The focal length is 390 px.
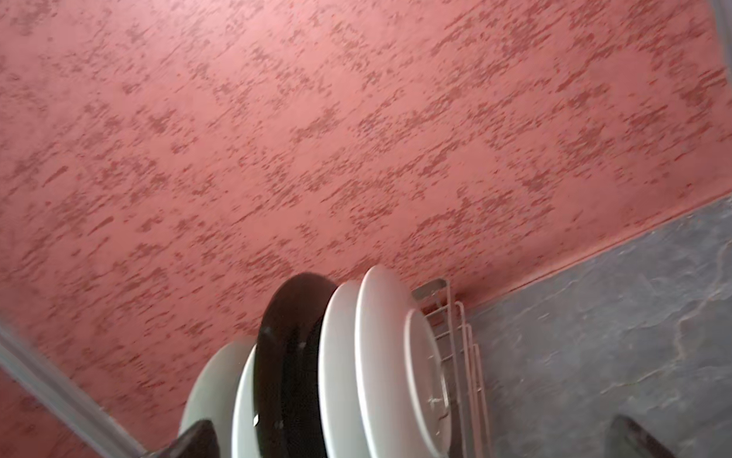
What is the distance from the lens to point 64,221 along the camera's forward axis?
2.188 feet

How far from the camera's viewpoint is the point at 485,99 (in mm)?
463

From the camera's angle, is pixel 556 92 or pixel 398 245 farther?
pixel 398 245

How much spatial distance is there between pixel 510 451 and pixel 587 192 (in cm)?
30.9

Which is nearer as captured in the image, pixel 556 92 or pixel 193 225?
pixel 556 92

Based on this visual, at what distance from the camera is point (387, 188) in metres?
0.54

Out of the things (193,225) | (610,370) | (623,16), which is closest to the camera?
(610,370)

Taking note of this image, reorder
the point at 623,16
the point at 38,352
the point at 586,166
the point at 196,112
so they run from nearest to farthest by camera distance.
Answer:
1. the point at 623,16
2. the point at 586,166
3. the point at 196,112
4. the point at 38,352

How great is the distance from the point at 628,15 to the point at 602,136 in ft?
0.41

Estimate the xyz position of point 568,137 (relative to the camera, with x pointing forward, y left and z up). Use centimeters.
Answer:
(46.3, -25.1, 10.6)

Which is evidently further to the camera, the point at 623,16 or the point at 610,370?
the point at 623,16

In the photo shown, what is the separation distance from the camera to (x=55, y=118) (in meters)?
0.59

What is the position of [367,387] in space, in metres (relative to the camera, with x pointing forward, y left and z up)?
(0.260, -0.002, -0.096)

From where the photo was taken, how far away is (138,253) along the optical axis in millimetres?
666

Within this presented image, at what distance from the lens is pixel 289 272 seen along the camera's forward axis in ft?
2.05

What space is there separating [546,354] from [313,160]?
36.2 cm

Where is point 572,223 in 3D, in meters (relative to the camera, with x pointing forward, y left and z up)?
(0.506, -0.279, 0.007)

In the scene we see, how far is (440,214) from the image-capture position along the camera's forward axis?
1.757 ft

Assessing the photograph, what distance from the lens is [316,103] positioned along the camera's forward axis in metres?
0.50

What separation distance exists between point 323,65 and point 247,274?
327mm

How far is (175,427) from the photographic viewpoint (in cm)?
85.4

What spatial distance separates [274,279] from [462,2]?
45.1 centimetres

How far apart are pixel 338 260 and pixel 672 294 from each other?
418 mm
